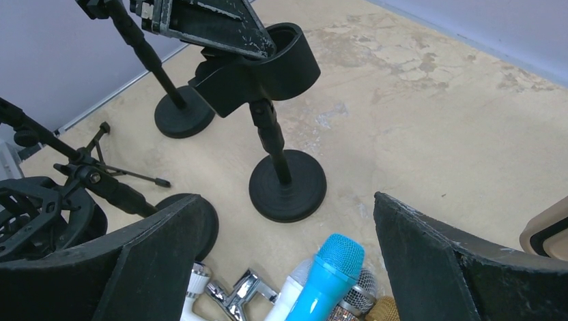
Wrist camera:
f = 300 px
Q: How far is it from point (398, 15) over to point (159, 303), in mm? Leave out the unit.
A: 636
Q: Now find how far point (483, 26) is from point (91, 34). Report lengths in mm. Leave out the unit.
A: 704
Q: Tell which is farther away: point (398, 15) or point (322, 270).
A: point (398, 15)
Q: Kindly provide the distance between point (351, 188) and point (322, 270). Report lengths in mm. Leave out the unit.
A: 157
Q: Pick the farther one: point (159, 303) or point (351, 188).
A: point (351, 188)
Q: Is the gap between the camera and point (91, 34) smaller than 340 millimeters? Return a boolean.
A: False
